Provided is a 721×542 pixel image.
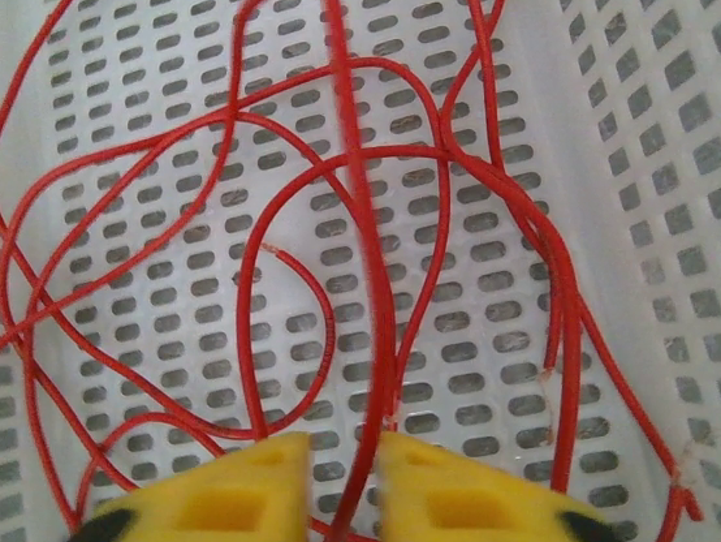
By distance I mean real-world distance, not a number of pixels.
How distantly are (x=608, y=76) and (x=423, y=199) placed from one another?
61mm

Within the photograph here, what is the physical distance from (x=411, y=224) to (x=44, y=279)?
127mm

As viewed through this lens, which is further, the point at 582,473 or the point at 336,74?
the point at 336,74

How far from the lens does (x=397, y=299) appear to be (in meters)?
0.162

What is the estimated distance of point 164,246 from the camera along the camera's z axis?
178 mm

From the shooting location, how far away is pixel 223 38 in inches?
7.24

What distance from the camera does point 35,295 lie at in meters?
0.170

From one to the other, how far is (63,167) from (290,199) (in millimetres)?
84

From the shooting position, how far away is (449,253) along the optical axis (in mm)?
161

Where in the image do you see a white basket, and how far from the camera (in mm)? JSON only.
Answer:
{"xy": [706, 153], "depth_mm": 111}

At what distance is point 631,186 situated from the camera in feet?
0.447

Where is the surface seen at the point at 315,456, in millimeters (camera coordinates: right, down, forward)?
(-14, 58, 160)

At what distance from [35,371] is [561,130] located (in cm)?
19.0

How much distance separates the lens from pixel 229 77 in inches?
7.14

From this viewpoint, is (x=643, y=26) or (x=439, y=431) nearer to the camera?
(x=643, y=26)

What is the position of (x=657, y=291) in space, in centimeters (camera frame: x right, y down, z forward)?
(7.8, 0.5, 13.5)

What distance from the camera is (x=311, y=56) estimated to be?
17.7cm

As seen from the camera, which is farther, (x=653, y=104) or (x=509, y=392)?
(x=509, y=392)
